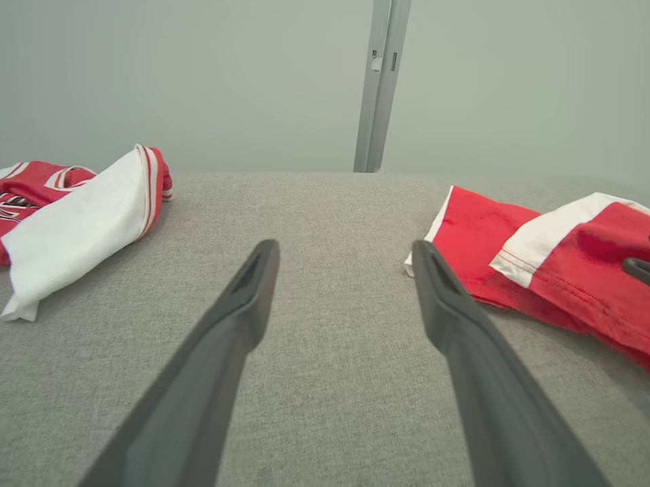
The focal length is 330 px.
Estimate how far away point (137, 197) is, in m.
0.252
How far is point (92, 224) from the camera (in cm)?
22.8
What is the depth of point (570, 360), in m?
0.225
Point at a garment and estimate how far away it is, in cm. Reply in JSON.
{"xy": [103, 217], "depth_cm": 23.4}
